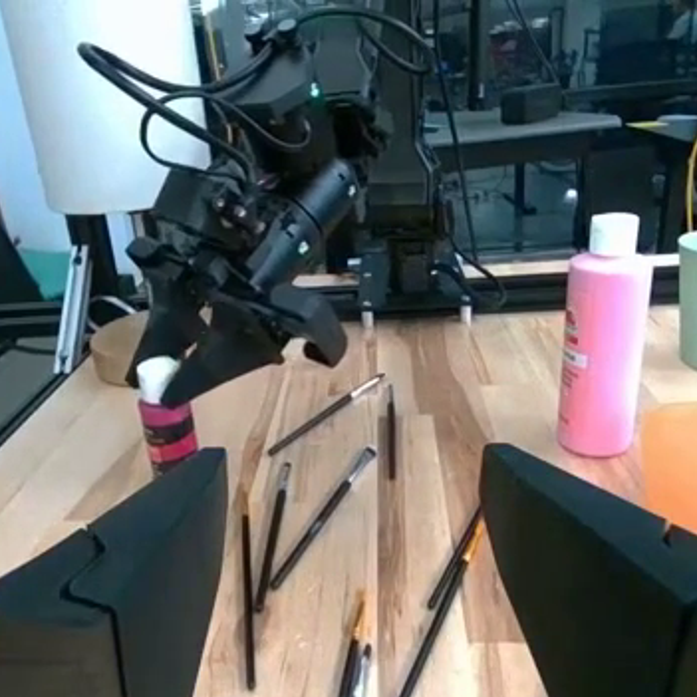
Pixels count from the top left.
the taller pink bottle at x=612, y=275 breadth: 5 cm.
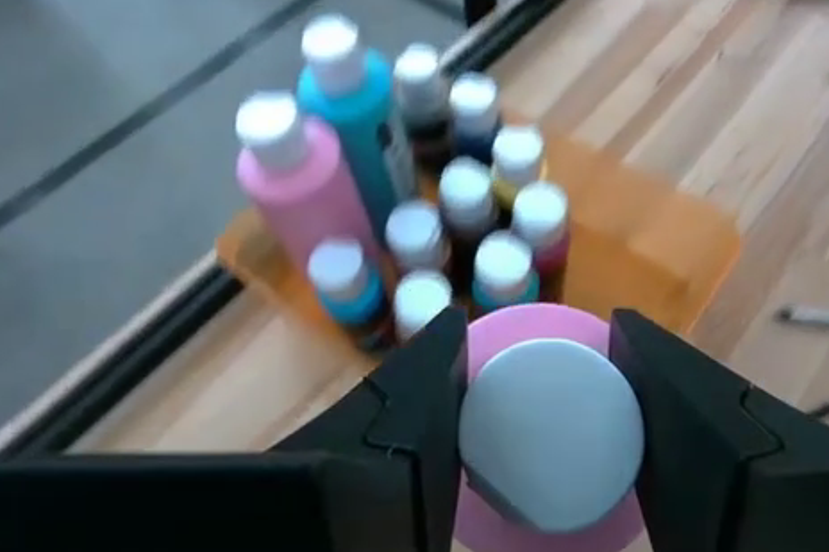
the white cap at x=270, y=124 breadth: 3 cm.
